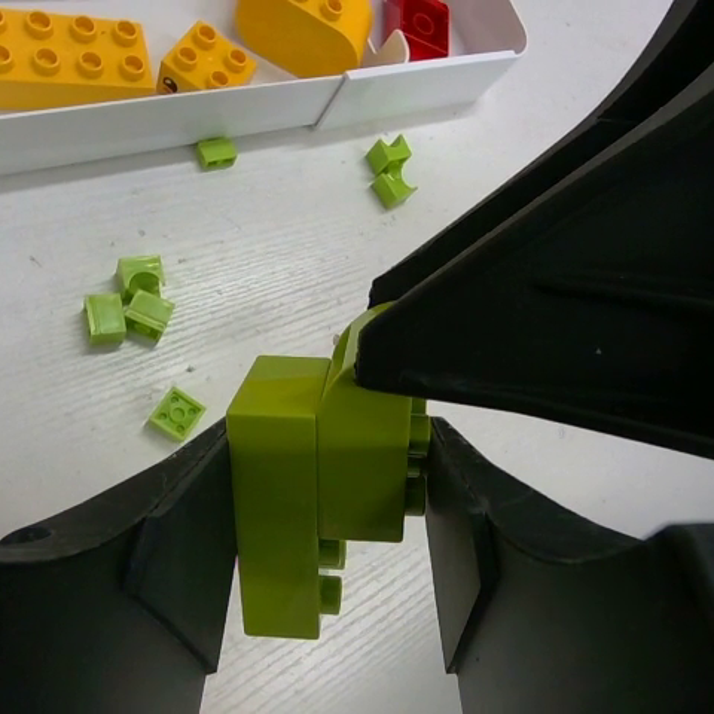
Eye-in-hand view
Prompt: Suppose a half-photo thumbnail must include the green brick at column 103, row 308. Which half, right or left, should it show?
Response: left

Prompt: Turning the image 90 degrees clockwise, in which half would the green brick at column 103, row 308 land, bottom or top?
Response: top

